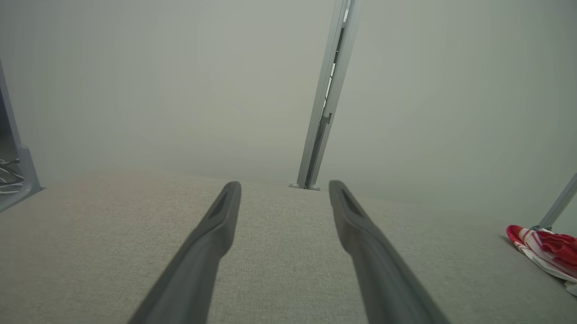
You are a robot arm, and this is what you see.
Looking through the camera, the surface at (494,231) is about 0.45 metres away.
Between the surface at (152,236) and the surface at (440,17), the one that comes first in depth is the surface at (152,236).
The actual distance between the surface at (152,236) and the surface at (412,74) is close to 0.76 metres.
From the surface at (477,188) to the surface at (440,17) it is 0.61 metres.
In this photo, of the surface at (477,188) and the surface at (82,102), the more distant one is the surface at (477,188).
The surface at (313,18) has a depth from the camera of 0.58 metres.
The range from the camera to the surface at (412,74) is 0.65 metres.
